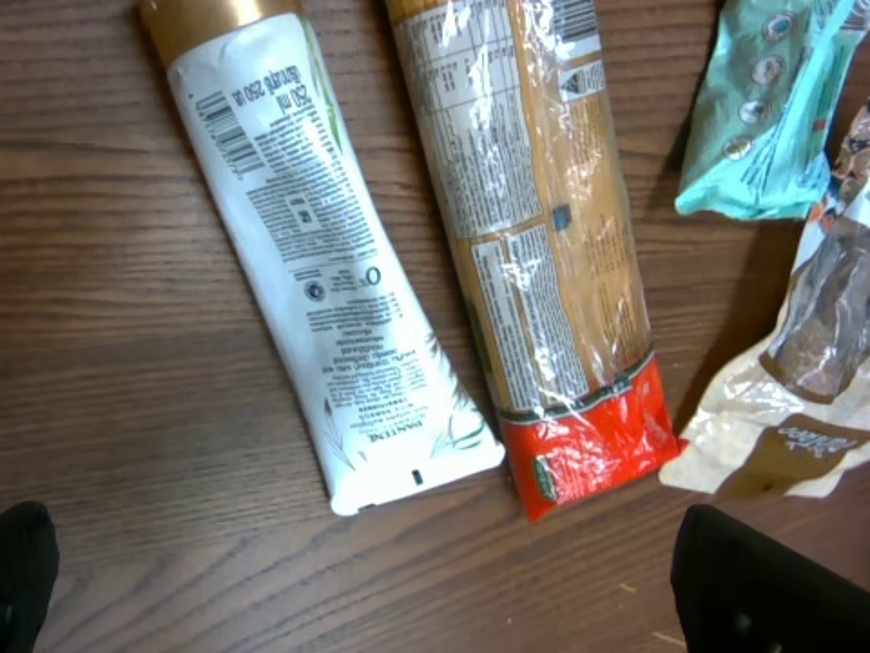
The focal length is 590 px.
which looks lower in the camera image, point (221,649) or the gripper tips point (221,649)
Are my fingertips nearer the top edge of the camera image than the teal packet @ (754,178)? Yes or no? no
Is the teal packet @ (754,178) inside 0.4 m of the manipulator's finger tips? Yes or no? yes
